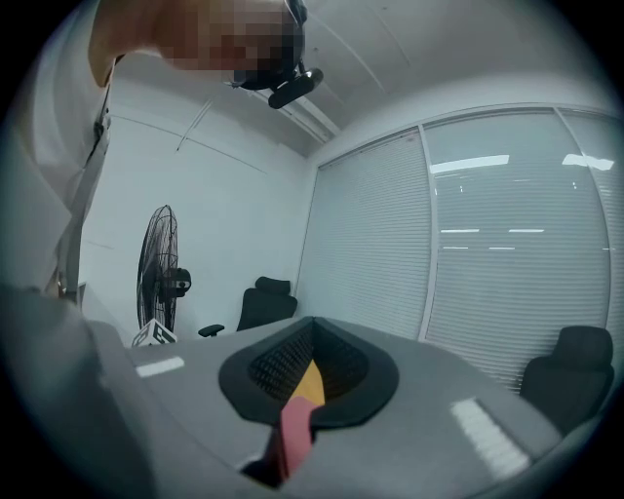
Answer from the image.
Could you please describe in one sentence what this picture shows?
The picture shows a wide-angle view of an office room in which a black gripper with a pink and yellow piece between its sides is positioned over a grey surface, with a person at the left, a large fan, dark office chairs and glass panels with blinds around it.
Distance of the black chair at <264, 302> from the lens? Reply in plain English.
Estimated at 1313 millimetres.
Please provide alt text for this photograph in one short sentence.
Fisheye view of a grey tabletop in an office, with a gripper in the foreground and a person leaning in at the left.
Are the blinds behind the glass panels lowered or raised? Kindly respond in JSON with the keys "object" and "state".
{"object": "blinds", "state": "lowered"}
